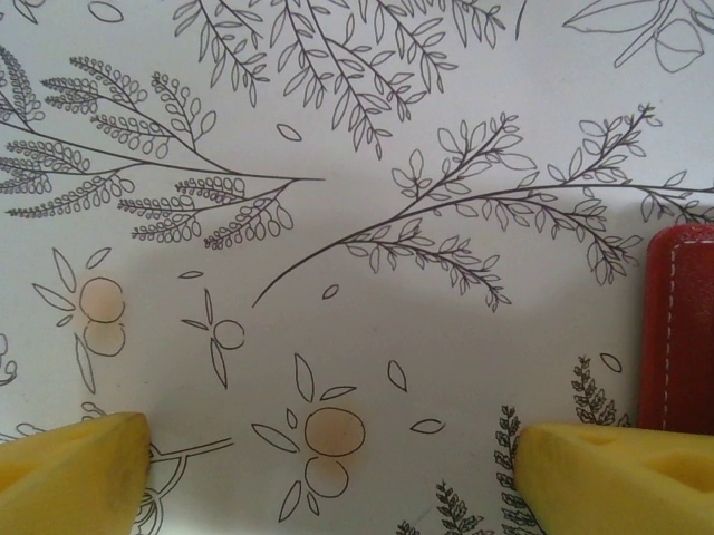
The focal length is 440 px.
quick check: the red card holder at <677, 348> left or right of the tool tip Right.
